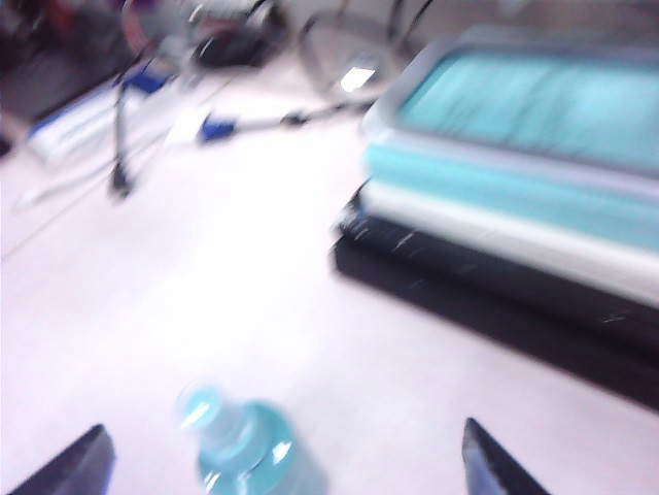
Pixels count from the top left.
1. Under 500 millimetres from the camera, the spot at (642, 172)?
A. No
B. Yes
B
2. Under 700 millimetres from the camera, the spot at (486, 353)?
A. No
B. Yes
B
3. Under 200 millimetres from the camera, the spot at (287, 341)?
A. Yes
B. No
B
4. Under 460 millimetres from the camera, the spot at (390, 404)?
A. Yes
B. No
A
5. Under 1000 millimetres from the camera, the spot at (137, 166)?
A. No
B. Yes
B
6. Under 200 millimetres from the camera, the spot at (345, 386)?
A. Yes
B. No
B
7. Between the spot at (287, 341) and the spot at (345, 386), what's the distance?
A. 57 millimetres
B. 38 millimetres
A
